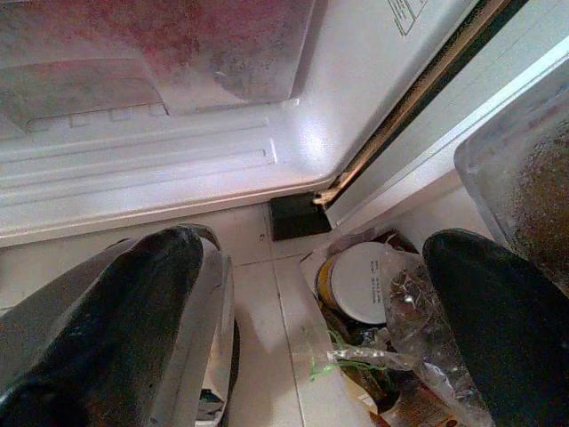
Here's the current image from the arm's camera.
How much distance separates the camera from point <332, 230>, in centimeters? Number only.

47.1

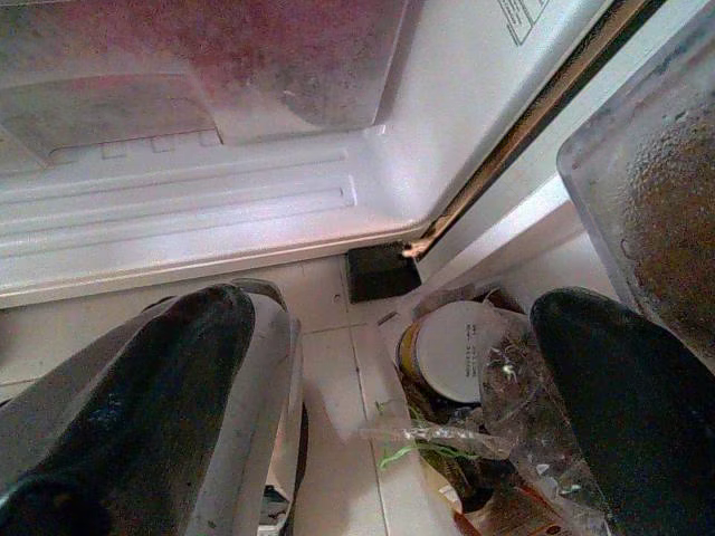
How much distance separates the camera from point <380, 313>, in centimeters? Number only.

57.0

